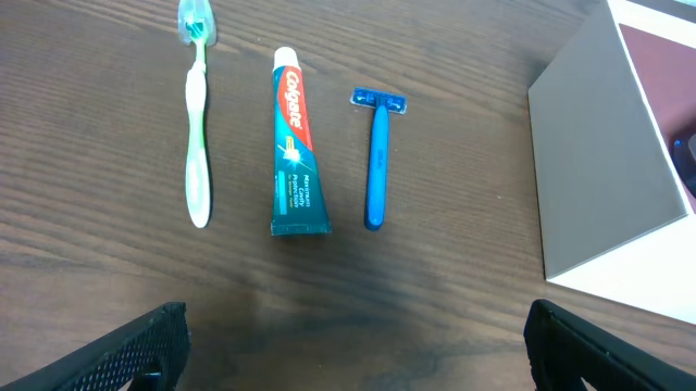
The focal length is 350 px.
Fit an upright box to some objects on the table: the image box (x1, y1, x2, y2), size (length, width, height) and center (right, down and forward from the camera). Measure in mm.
toothpaste tube: [271, 47, 331, 236], [139, 31, 21], [-34, -41, 233] mm

